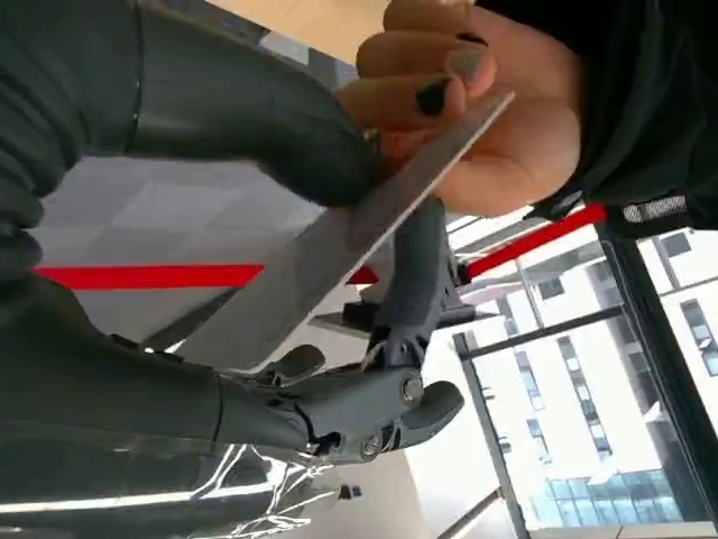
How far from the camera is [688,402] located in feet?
8.664

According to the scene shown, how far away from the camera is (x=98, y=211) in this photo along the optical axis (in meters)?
2.173

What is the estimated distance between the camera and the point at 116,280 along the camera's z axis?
2.800ft

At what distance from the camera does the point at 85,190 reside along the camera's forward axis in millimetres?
1996

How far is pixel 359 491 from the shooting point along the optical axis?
3101mm

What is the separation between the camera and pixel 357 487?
122.68 inches

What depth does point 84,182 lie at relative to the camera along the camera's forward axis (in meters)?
1.937

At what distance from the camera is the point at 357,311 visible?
1244mm

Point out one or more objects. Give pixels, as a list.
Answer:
- card (347, 240)
